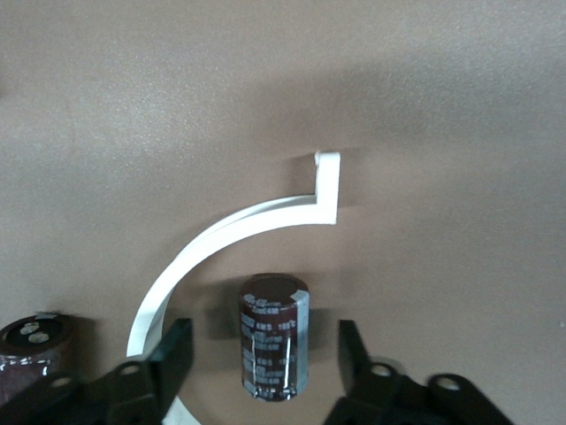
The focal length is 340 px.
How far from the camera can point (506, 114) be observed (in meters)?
0.137

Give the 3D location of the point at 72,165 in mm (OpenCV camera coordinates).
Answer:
(-92, -22, 146)

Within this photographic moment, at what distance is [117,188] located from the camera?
14.8cm

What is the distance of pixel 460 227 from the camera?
15.0 cm

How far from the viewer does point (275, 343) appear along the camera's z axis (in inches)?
5.23

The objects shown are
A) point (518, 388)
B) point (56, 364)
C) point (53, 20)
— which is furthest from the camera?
point (518, 388)

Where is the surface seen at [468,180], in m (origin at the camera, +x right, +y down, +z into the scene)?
(0.077, -0.015, 0.144)

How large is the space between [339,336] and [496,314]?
0.079 meters

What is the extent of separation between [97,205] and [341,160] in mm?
109

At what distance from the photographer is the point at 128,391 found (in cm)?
9.9

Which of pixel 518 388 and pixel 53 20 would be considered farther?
pixel 518 388

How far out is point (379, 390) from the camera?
0.333 ft

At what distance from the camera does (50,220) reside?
153 millimetres

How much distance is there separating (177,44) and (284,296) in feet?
0.351

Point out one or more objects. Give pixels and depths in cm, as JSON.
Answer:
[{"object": "curved white bracket", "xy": [240, 234], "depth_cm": 12.8}, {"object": "upright brown capacitor", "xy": [275, 336], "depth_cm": 13.2}]

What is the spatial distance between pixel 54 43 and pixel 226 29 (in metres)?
0.068

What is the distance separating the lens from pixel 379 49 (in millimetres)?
131
